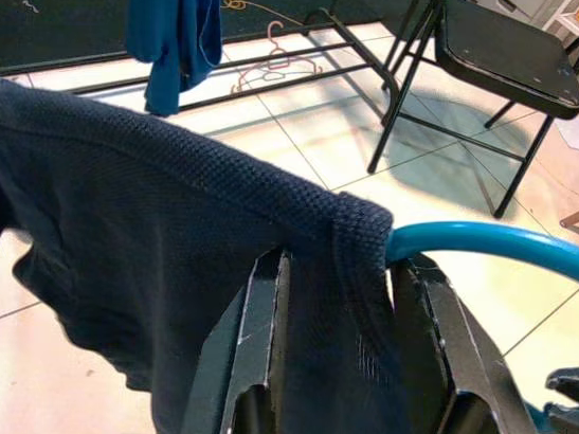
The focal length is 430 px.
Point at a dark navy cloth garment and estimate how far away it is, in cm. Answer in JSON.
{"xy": [174, 33], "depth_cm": 76.0}
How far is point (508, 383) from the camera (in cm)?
6.8
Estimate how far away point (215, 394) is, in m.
0.067
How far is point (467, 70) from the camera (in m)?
0.904
